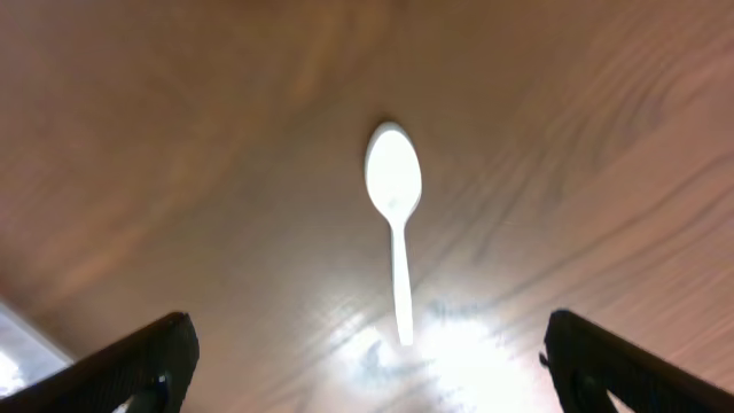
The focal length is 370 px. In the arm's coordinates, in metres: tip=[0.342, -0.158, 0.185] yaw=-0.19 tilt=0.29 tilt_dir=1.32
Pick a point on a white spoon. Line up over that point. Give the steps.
White spoon: at (391, 164)
Going straight down, the gripper lands at: (360, 216)
Offset right in the picture ≈ 0.023 m
Offset up in the picture ≈ 0.038 m
Picture right, in the arm's axes = (cos(yaw), sin(yaw)) = (cos(-0.19), sin(-0.19)) = (0.982, -0.189)
Picture up, in the arm's axes = (-sin(yaw), cos(yaw)) = (0.189, 0.982)
Move = offset right × picture right + offset up × picture up = 0.023 × (0.982, -0.189) + 0.038 × (0.189, 0.982) = (0.030, 0.033) m
Goal = tip + move = (0.342, -0.158) + (0.030, 0.033) = (0.372, -0.125) m
Distance to move = √(0.030² + 0.033²) = 0.045 m
Already lined up (within 0.02 m)? 0.045 ≥ 0.02, so no
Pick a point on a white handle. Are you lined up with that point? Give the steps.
White handle: at (401, 277)
Going straight down, the gripper lands at: (360, 216)
Offset right in the picture ≈ 0.033 m
Offset up in the picture ≈ -0.049 m
Picture right, in the arm's axes = (cos(yaw), sin(yaw)) = (cos(-0.19), sin(-0.19)) = (0.982, -0.189)
Picture up, in the arm's axes = (-sin(yaw), cos(yaw)) = (0.189, 0.982)
Move = offset right × picture right + offset up × picture up = 0.033 × (0.982, -0.189) + (-0.049) × (0.189, 0.982) = (0.023, -0.054) m
Goal = tip + move = (0.342, -0.158) + (0.023, -0.054) = (0.365, -0.212) m
Distance to move = √(0.023² + (-0.054)²) = 0.059 m
Lined up (within 0.02 m)? 0.059 ≥ 0.02, so no
